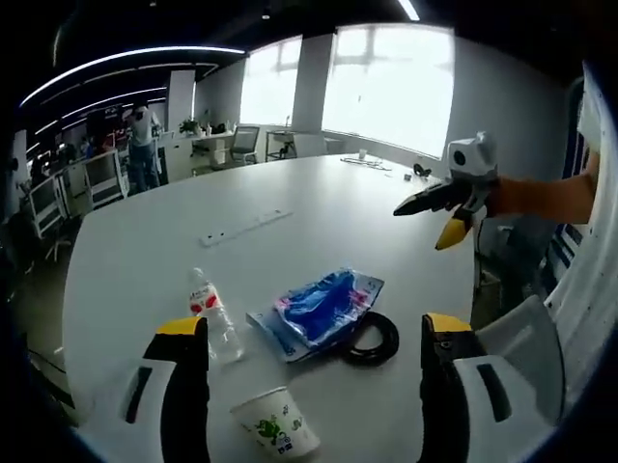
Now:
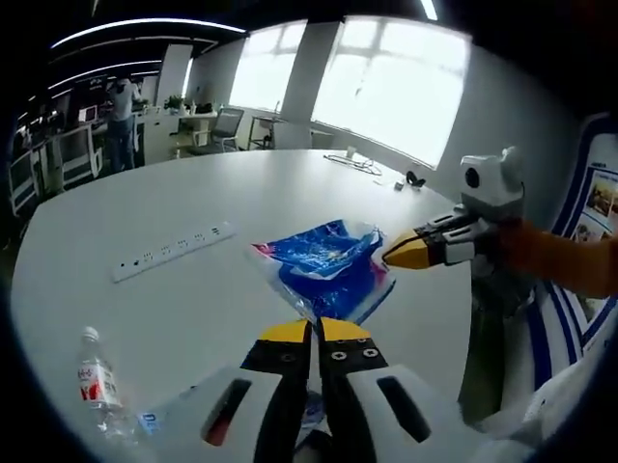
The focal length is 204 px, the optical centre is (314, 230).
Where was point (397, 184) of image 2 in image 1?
[406, 176]
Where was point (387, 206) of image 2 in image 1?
[400, 192]
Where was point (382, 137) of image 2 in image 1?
[388, 137]
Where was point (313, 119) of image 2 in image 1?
[323, 128]
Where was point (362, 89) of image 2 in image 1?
[363, 95]
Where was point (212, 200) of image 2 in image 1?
[266, 194]
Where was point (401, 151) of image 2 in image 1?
[406, 148]
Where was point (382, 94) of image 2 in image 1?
[382, 97]
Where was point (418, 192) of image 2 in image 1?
[426, 181]
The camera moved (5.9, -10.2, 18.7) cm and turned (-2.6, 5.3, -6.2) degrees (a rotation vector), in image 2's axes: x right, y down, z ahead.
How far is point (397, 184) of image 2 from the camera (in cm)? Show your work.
Match in image 1: (406, 176)
Lens distortion: too large to triangulate
Depth by eye: about 114.0 cm
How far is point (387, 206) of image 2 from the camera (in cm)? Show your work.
Match in image 1: (400, 192)
Lens distortion: too large to triangulate
Depth by eye: about 82.1 cm
